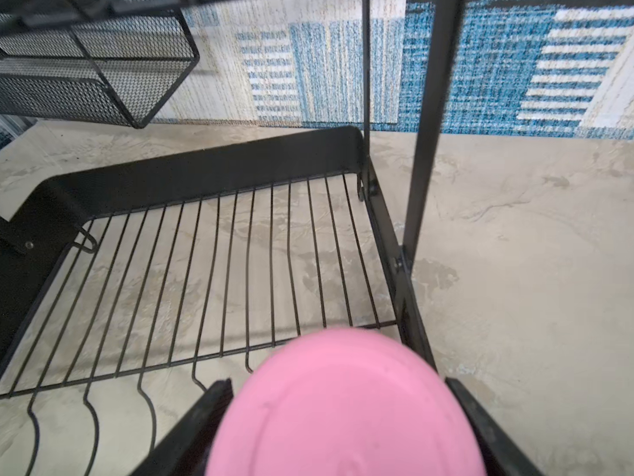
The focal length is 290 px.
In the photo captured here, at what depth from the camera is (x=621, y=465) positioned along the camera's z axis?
0.150 meters

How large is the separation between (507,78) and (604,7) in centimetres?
8.5

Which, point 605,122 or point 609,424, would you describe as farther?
point 605,122

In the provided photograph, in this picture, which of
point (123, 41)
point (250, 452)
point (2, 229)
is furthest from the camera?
point (123, 41)

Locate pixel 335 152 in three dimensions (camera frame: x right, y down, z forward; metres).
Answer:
(0.018, -0.073, 0.266)

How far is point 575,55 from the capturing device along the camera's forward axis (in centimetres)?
27.7

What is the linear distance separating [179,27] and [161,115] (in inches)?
6.78

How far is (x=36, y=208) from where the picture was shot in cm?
25.7

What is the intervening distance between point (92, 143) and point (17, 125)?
19.6cm

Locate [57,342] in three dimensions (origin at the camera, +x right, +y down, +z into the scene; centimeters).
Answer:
(-19.6, 7.4, 23.5)

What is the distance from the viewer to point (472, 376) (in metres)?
0.187

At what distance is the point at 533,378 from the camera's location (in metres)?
0.181

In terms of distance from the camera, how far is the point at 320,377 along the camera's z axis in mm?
69

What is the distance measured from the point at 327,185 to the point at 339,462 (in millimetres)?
266

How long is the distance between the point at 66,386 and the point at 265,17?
370mm

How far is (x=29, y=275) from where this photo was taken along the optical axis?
242 mm

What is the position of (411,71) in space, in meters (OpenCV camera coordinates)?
(0.111, -0.180, 0.330)

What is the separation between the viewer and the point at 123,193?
0.938 feet

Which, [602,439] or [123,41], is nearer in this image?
[602,439]

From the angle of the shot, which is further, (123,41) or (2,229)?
(123,41)

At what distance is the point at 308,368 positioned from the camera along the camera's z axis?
2.75 inches

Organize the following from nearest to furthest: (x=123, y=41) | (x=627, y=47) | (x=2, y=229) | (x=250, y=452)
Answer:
(x=250, y=452) < (x=2, y=229) < (x=627, y=47) < (x=123, y=41)

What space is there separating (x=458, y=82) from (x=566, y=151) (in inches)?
5.29
